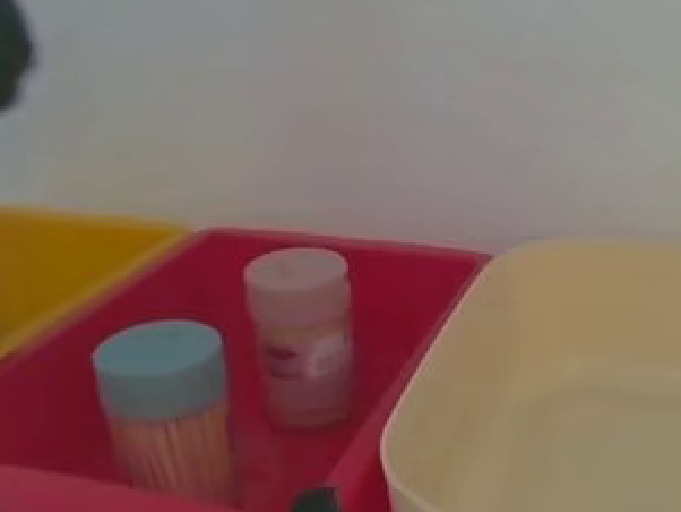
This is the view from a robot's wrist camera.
Pixel 302,390 — depth? Answer in cm. Round it.

44 cm

Determine the distance from pixel 302,390 to pixel 254,404. Answer in cm. Round it.

4 cm

Need depth of pixel 385,504 from the camera. Answer in cm. Round it.

34 cm

Can you tell me which is farther away, pixel 589,420 or pixel 492,100?

pixel 492,100

What is the Euclidean distance between pixel 492,100 and pixel 430,316? Answer in cm. Round it.

13 cm

What's the camera depth reading for pixel 618,350? Answer in cm. Round it.

48 cm

From where this photo was taken, how far away is pixel 254,404? Answer in cm. Round it.

48 cm

Pixel 430,316 is how far from the camera? Answer in cm. Round it.

50 cm

